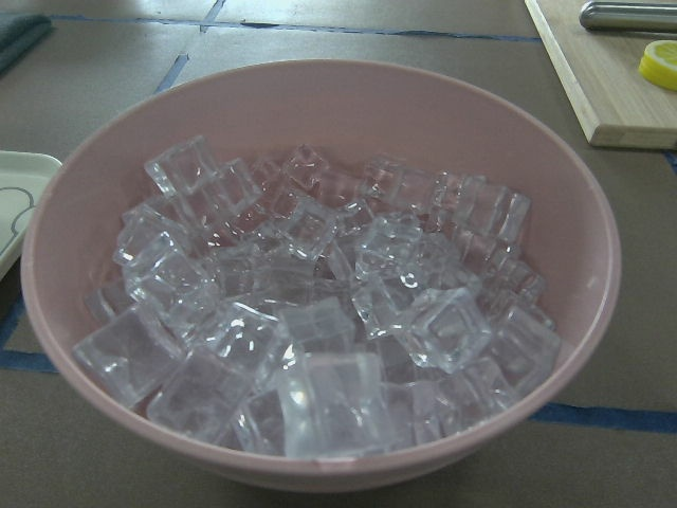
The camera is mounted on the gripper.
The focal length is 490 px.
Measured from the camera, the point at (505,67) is 44.4 centimetres away.
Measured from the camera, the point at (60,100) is 40.0 centimetres away.
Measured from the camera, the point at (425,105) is 24.0 centimetres away.
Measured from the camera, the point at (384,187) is 24.9 centimetres away.
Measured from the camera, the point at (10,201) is 31.4 centimetres away.
